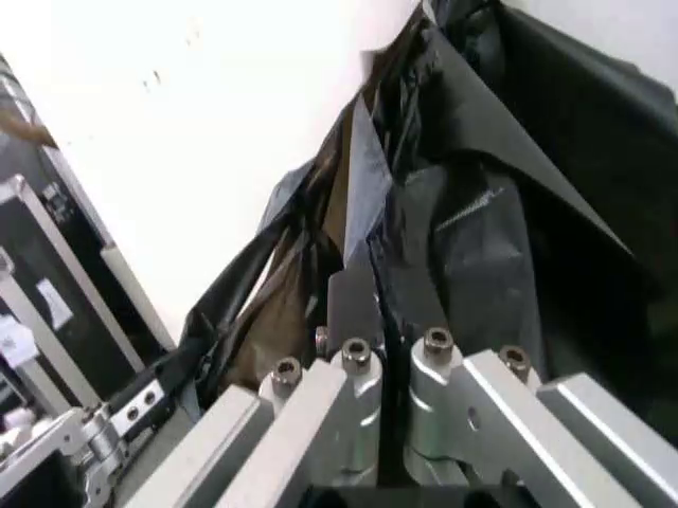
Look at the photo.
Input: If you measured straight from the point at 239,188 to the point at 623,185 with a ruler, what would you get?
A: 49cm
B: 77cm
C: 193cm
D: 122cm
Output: A
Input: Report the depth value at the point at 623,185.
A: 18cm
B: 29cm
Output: B
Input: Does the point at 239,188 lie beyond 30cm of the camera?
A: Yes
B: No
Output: A
